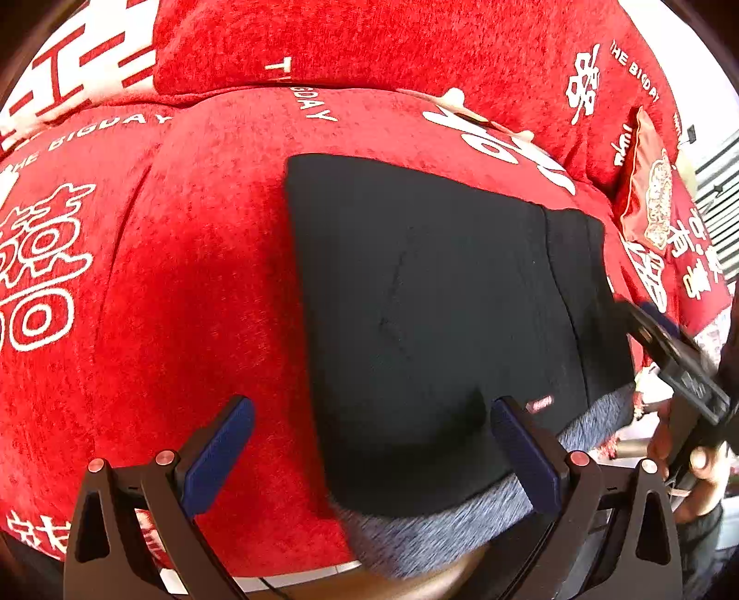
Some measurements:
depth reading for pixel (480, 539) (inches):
4
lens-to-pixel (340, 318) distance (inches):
5
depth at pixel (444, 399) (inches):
4
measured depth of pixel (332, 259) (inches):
5
